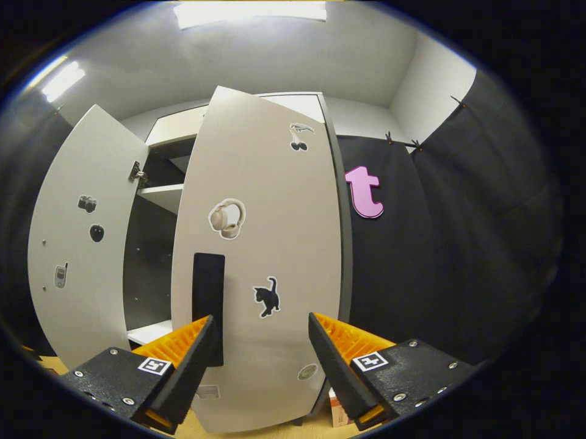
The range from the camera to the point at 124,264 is 34 cm.
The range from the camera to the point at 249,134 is 28 cm.
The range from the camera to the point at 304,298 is 26 cm.
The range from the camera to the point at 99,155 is 24 cm.
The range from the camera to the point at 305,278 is 27 cm.
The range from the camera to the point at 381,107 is 171 cm.
